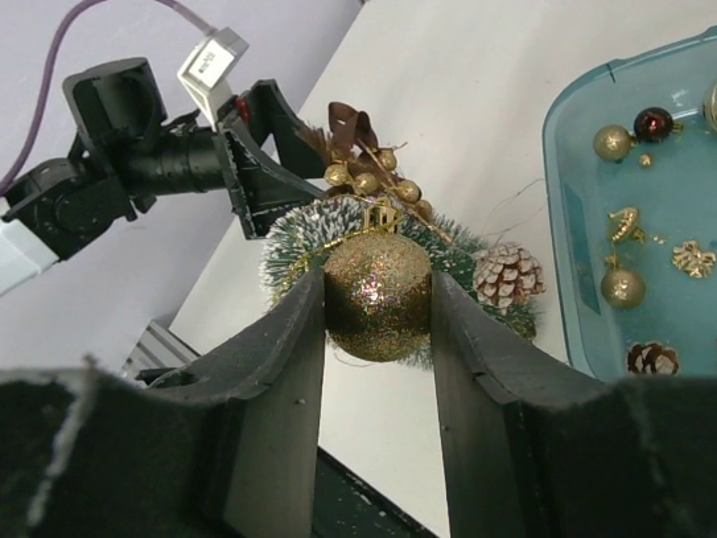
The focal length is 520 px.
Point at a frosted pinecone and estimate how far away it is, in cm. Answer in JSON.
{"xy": [507, 274], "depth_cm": 29.5}
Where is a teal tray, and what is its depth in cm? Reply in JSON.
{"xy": [708, 193], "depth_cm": 49.2}
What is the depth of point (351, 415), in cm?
58.7
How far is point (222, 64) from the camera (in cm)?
40.1
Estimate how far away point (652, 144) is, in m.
0.541
